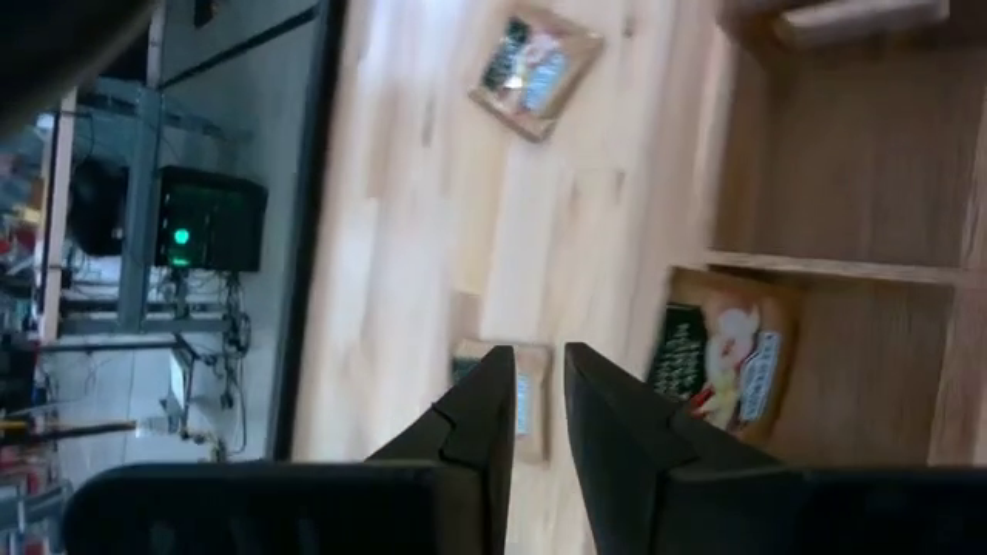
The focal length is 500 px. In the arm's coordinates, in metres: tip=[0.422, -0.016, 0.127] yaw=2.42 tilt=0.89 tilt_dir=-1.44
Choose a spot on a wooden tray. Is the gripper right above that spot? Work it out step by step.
Wooden tray: pixel (864, 201)
Going straight down, the gripper lands at: (669, 371)
Error right in the picture ≈ 0.050 m
Error up in the picture ≈ 0.058 m
Picture right, in the arm's axes = (cos(yaw), sin(yaw)) = (cos(2.42), sin(2.42)) = (-0.751, 0.661)
Picture up, in the arm's axes = (-sin(yaw), cos(yaw)) = (-0.661, -0.751)
Move = error right × picture right + error up × picture up = 0.050 × (-0.751, 0.661) + 0.058 × (-0.661, -0.751) = (-0.076, -0.011) m
New position = tip + move = (0.422, -0.016) + (-0.076, -0.011) = (0.346, -0.027) m
Distance to move = √((-0.076)² + (-0.011)²) = 0.077 m
Lined up (within 0.02 m)? 0.077 ≥ 0.02, so no
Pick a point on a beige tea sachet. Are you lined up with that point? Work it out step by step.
Beige tea sachet: pixel (719, 358)
Going straight down, the gripper lands at: (669, 371)
Error right in the picture ≈ 0.011 m
Error up in the picture ≈ 0.004 m
Picture right, in the arm's axes = (cos(yaw), sin(yaw)) = (cos(2.42), sin(2.42)) = (-0.751, 0.661)
Picture up, in the arm's axes = (-sin(yaw), cos(yaw)) = (-0.661, -0.751)
Move = error right × picture right + error up × picture up = 0.011 × (-0.751, 0.661) + 0.004 × (-0.661, -0.751) = (-0.011, 0.004) m
New position = tip + move = (0.422, -0.016) + (-0.011, 0.004) = (0.411, -0.012) m
Distance to move = √((-0.011)² + 0.004²) = 0.012 m
Lined up (within 0.02 m)? 0.012 < 0.02, so yes
